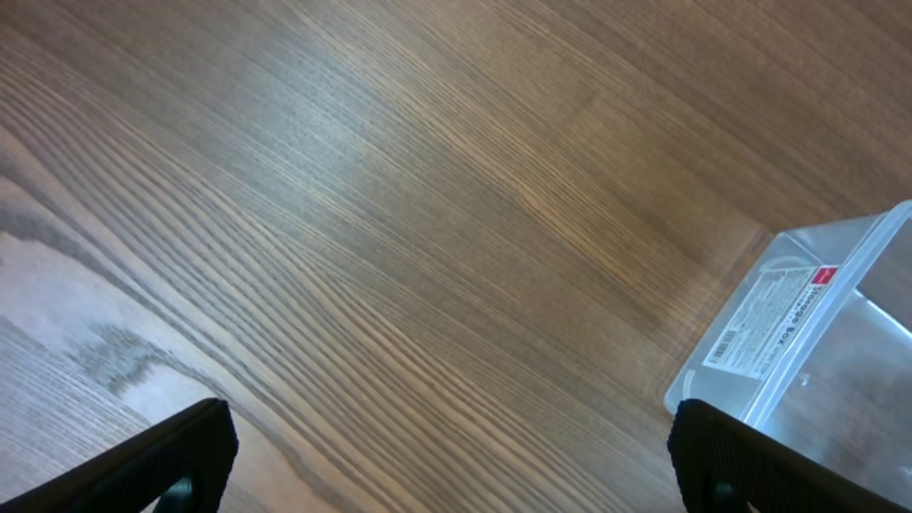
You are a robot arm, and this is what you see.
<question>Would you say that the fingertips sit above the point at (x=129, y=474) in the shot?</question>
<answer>Yes.</answer>
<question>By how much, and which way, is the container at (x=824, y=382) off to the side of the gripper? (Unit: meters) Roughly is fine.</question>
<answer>Laterally, the container at (x=824, y=382) lies away from the gripper tips by 0.28 m to the right.</answer>
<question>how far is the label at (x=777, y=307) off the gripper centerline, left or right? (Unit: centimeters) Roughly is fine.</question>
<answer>To be in line with the label at (x=777, y=307), the fingertips should slide 19 cm to the right.</answer>
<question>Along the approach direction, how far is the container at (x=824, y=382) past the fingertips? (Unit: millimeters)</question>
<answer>Only counting the approach direction, the container at (x=824, y=382) is forward of the fingertip plane by 195 mm.</answer>
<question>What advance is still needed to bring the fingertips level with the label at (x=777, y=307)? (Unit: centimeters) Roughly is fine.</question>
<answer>The remaining forward travel before the fingers are even with the label at (x=777, y=307) is 16 cm.</answer>
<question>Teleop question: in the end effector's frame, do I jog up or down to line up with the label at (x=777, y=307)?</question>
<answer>In the tool frame, the vertical direction toward the label at (x=777, y=307) is down.</answer>
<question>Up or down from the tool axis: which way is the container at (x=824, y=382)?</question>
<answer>To aim directly at the container at (x=824, y=382), the end effector must shift, in its own frame, down.</answer>
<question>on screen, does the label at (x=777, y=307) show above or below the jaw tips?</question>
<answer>In the photo, the label at (x=777, y=307) is above the jaw tips.</answer>
